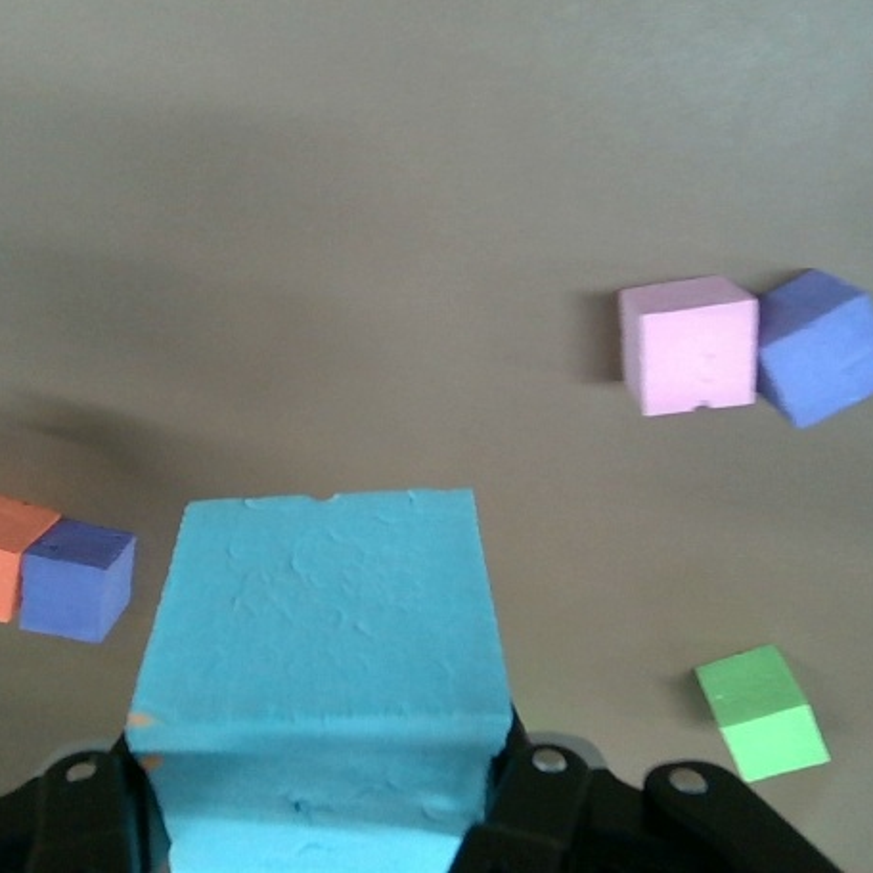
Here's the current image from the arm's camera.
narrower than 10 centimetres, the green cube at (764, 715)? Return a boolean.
true
